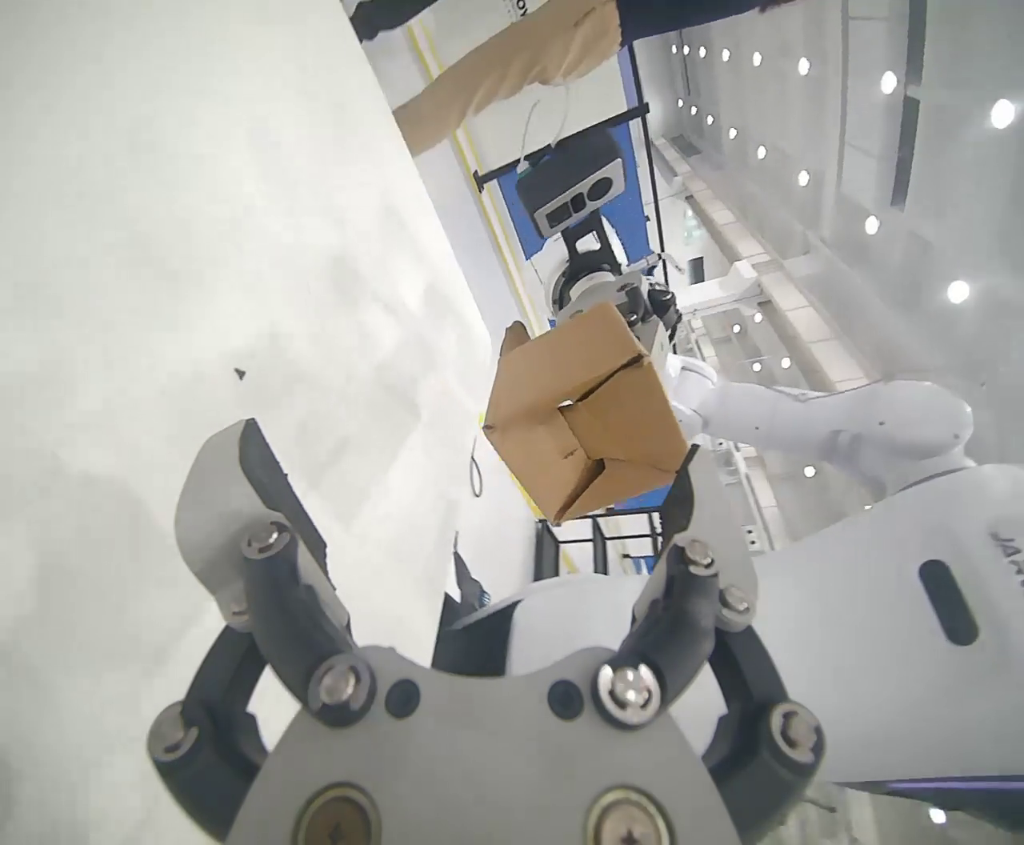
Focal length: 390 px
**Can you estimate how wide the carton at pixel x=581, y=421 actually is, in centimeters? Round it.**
8 centimeters

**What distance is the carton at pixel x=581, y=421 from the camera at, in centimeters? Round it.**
It's roughly 20 centimeters from the lens.

